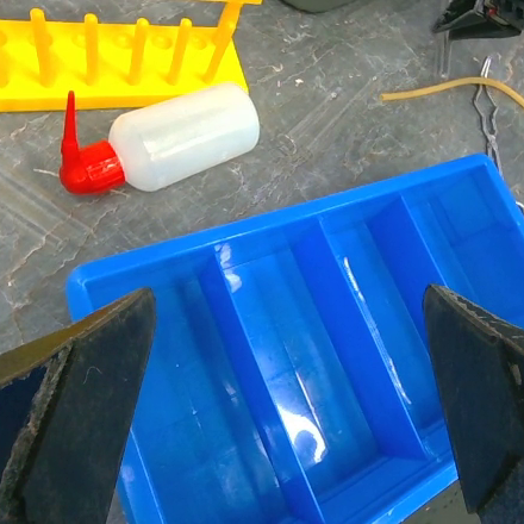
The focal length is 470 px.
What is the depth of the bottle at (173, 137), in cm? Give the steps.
Actual size ≈ 14.4 cm
Endpoints: (63, 144), (259, 133)
Apparent size = √((259 - 63)² + (144 - 133)²) = 196 px
Distance = focal length × actual size / apparent size = 470 × 14.4 / 196 = 34.5 cm
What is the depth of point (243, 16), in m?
0.470
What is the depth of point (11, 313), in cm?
30.3
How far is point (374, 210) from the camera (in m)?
0.383
